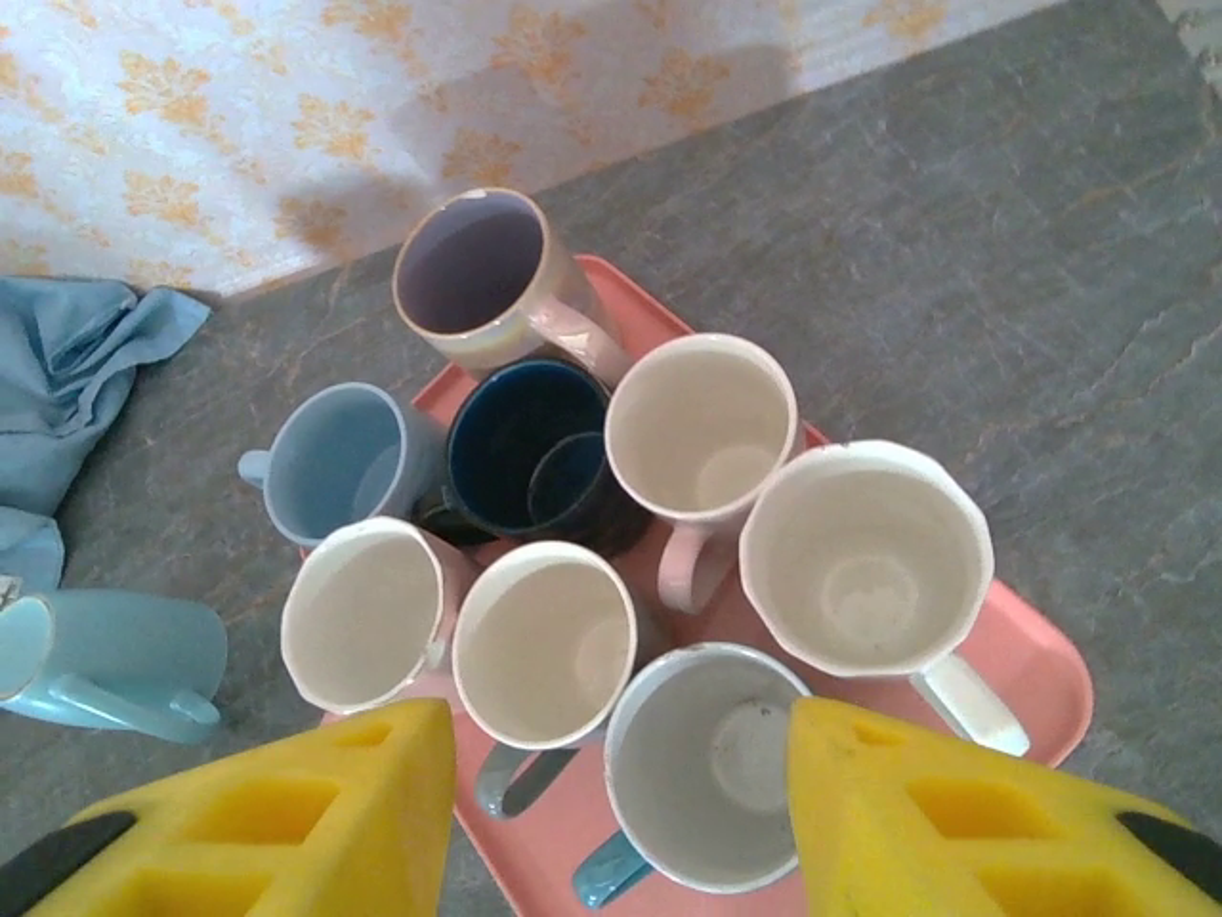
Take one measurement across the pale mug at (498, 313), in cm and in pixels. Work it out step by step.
Real size ≈ 8.0 cm
Edge pixels: (441, 352), (576, 262)
Apparent size = √((576 - 441)² + (352 - 262)²) = 162 px
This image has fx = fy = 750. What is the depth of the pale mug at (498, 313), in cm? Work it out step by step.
Depth = focal length × real size / apparent size = 750 × 8.0 / 162 = 37.0 cm
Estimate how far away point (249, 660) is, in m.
0.473
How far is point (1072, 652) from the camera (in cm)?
31.6
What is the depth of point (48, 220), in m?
0.523
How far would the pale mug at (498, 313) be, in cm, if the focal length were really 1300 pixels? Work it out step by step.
Depth = focal length × real size / apparent size = 1300 × 8.0 / 162 = 64.2 cm
